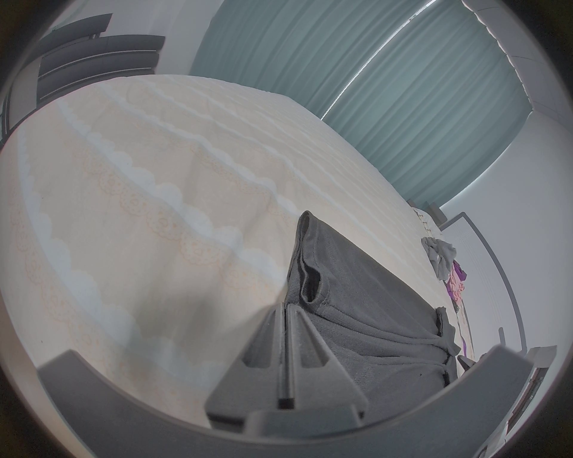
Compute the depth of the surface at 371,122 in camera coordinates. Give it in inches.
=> 44.8 in or so.
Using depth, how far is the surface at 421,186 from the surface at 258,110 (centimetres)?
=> Straight line: 189.5 cm.
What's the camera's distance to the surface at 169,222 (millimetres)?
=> Somewhere near 85 mm.
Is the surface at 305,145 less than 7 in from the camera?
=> No
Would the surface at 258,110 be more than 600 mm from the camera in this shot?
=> No
